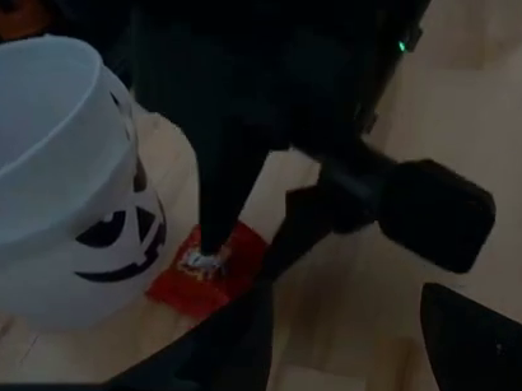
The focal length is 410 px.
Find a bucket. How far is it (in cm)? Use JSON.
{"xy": [27, 191], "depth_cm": 16.7}
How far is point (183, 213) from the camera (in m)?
0.29
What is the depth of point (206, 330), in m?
0.08
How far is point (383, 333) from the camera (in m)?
0.21
